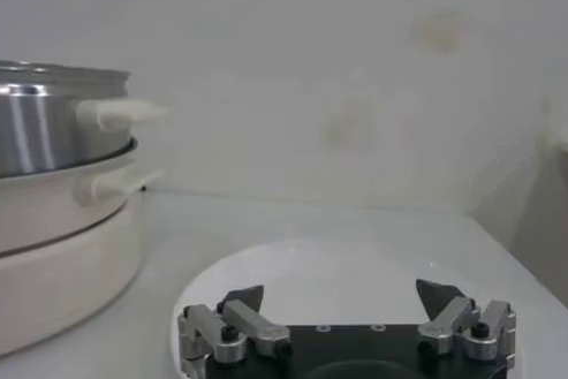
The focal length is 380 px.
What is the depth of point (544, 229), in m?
0.736
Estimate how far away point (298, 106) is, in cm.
66.8
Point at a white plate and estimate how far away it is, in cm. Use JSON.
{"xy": [315, 273], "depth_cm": 45.8}
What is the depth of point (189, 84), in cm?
66.7
